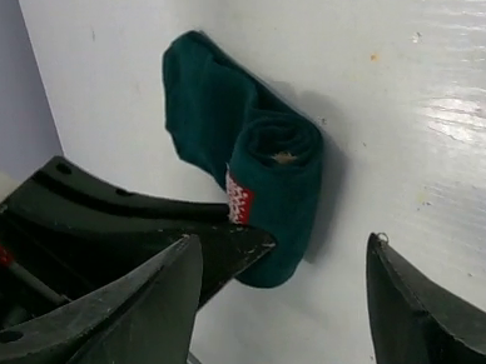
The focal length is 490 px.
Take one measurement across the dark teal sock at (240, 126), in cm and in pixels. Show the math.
Actual size: about 13.9 cm
Endpoints: (194, 32), (302, 253)
Size in pixels = sqrt((302 - 194)^2 + (253 - 32)^2) = 246 px
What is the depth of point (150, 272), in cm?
11.1
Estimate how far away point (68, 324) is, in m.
0.082
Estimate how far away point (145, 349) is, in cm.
9.8
